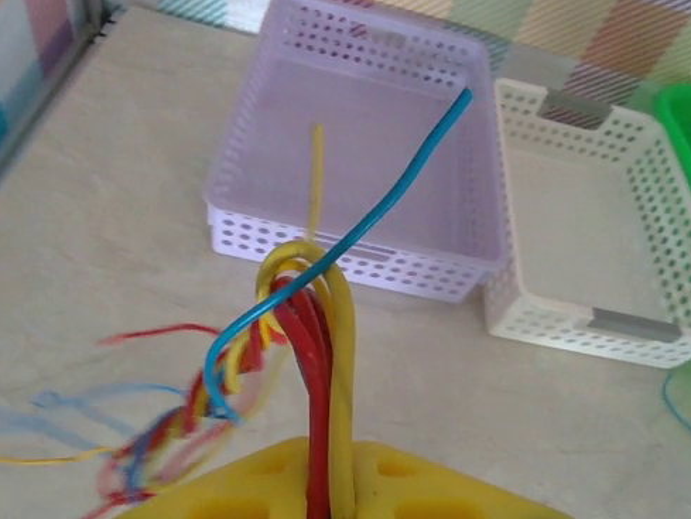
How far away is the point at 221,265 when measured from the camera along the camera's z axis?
0.496 meters

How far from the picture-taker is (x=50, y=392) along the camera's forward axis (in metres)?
0.400

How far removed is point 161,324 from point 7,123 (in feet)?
1.051

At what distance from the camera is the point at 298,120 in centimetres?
62.2

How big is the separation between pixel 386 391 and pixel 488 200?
200mm

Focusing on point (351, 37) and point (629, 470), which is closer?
point (629, 470)

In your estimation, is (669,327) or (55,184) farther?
(55,184)

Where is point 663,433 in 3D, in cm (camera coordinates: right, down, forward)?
(28.3, 15.5, 49.9)

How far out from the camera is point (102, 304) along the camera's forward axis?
44.8cm

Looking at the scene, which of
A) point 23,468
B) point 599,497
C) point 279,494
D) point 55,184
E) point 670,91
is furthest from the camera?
point 670,91

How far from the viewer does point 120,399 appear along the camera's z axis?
40.9 centimetres

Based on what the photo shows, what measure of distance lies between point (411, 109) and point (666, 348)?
37.7cm

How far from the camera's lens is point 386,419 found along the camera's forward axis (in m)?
0.448

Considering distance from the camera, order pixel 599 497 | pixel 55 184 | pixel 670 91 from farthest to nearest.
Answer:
1. pixel 670 91
2. pixel 55 184
3. pixel 599 497

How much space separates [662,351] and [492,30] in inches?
16.12

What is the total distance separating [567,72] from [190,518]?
0.753 meters

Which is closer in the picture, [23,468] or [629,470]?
[23,468]

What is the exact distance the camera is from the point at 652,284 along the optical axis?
58.7cm

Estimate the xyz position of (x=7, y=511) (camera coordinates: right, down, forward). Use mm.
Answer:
(-220, 164, 352)

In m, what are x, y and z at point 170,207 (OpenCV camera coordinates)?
(-0.166, -0.049, 0.519)

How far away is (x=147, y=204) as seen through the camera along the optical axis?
1.689ft

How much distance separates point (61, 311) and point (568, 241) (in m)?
0.504

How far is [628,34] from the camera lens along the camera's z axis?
2.153ft
